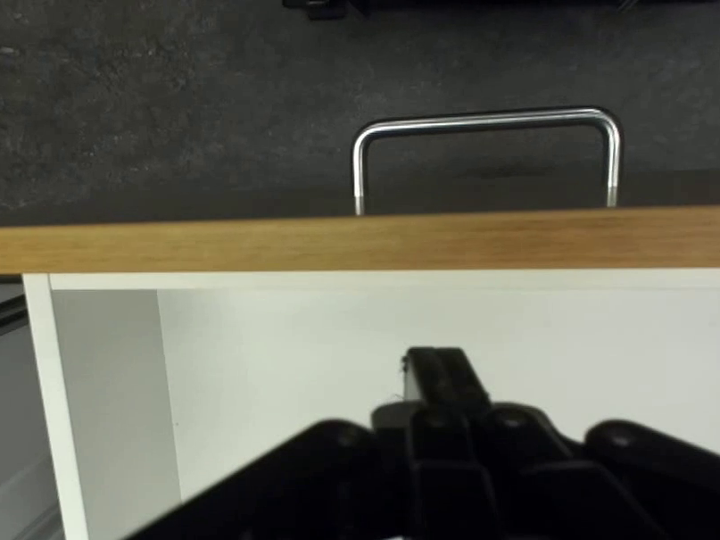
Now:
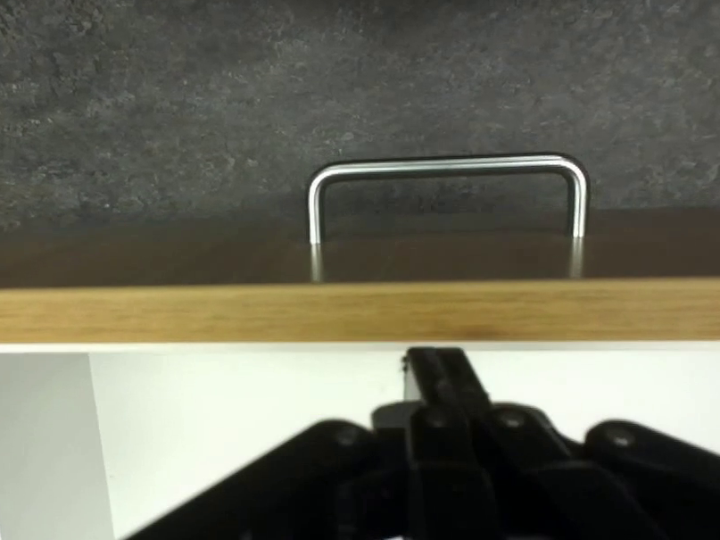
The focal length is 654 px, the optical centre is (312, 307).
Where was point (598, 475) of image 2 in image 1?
on the gripper
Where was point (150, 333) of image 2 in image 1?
moved
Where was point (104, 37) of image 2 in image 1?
[197, 93]
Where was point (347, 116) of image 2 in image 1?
[424, 165]
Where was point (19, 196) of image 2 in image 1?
hidden
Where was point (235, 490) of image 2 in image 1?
on the gripper
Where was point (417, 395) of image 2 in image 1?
on the gripper
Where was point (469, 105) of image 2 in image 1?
[547, 155]
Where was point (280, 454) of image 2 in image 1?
on the gripper
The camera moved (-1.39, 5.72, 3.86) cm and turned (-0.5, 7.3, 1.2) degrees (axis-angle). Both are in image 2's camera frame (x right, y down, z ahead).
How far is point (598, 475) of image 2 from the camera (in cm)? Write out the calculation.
Same point in image 1: it moves with the camera, so can't triangulate
Estimated depth ≈ 10.2 cm
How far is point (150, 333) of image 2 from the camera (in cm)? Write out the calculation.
Same point in image 1: it moved, so can't triangulate
Estimated depth ≈ 20.6 cm
